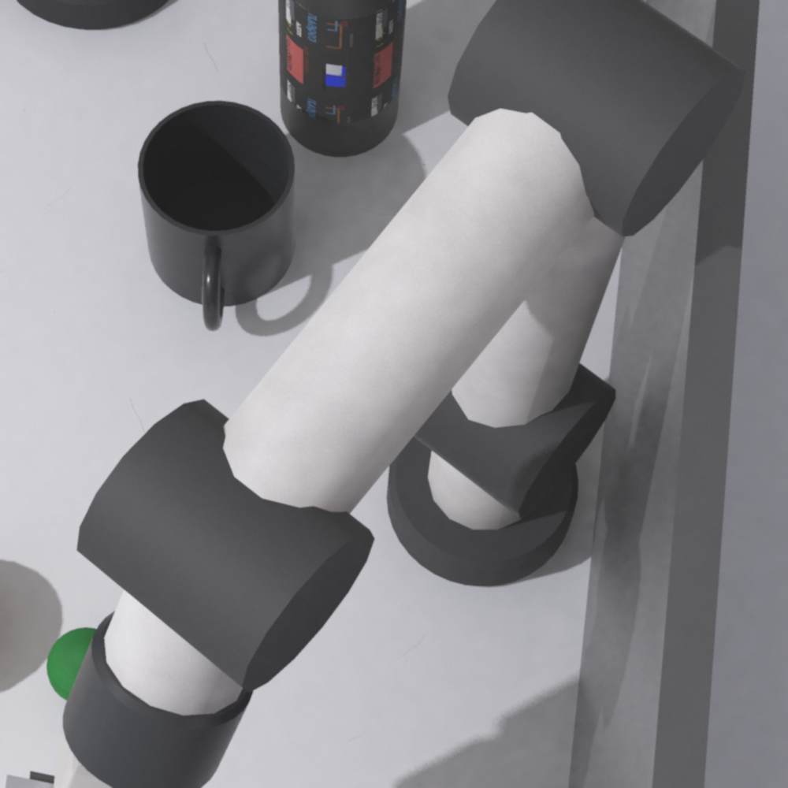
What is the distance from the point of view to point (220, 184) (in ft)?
4.214

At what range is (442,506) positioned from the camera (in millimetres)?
1160

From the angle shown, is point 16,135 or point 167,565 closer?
point 167,565

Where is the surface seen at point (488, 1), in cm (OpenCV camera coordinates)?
(6.2, -26.1, 135.6)

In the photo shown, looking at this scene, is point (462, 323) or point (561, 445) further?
point (561, 445)

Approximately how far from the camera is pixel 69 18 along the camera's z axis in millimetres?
1319

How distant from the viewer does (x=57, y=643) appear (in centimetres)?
112.4

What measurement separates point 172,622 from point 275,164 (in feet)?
1.552

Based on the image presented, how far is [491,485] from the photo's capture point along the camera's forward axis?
3.465ft

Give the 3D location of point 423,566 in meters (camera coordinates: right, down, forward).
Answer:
(0.017, 0.100, 1.182)

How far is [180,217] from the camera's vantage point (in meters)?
1.273

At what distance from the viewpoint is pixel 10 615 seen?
3.822ft

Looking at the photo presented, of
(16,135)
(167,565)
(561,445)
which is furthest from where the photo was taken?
(16,135)

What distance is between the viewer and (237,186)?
50.57 inches

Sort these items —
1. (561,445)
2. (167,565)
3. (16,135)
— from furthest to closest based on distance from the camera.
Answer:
(16,135)
(561,445)
(167,565)

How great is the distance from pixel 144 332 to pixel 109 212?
0.087 m

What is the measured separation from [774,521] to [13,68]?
943 mm

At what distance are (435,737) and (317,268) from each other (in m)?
0.304

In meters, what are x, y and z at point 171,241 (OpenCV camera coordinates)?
(-0.130, -0.089, 1.195)

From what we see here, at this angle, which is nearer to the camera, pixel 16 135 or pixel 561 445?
pixel 561 445

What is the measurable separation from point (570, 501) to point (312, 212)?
258 millimetres

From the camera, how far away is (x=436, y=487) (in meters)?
1.148

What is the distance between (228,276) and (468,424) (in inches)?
9.33
